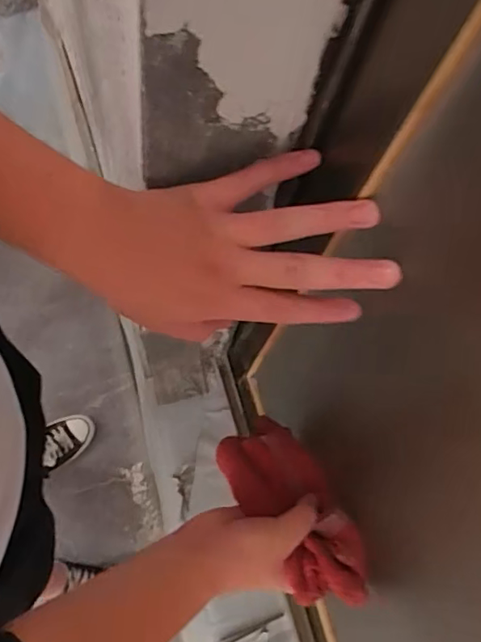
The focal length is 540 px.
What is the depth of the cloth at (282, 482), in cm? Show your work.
Edges: (254, 422), (361, 603)
Actual span ~ 19.8 cm
Span in pixels = sqrt((361 - 254)**2 + (603 - 422)**2) = 210 px
Distance from the camera = focal length * actual span / span in pixels = 540 * 19.8 / 210 = 50.9 cm
